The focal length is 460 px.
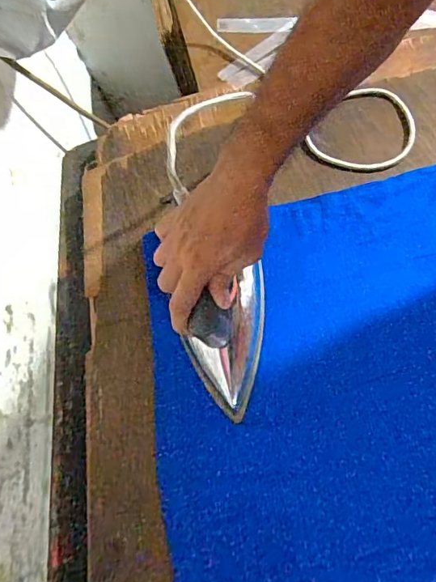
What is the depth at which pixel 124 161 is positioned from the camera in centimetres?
62.8

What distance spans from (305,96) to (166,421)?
0.342 metres

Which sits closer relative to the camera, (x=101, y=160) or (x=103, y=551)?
(x=103, y=551)

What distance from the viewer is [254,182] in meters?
0.378

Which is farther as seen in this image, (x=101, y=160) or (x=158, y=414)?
(x=101, y=160)

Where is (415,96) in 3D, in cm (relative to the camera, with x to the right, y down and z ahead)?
(26.8, -26.4, 55.3)

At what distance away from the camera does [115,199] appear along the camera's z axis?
0.612 meters

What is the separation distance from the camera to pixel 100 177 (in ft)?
2.057

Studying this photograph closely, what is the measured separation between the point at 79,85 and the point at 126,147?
0.375 m

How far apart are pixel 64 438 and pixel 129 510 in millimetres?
125

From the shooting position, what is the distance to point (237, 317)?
19.78 inches

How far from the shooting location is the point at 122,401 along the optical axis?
53.1 centimetres

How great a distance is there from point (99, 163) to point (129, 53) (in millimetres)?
365

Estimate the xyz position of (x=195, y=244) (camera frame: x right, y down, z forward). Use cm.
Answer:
(-1.8, -4.4, 40.5)

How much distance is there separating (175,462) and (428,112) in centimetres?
49.6

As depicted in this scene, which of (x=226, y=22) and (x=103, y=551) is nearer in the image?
(x=103, y=551)

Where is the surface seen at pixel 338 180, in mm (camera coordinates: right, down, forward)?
(149, -138, 541)

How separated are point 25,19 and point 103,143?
0.247 metres

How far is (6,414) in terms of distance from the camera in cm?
49.9

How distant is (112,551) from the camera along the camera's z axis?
1.598ft

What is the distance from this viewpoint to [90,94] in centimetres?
92.8
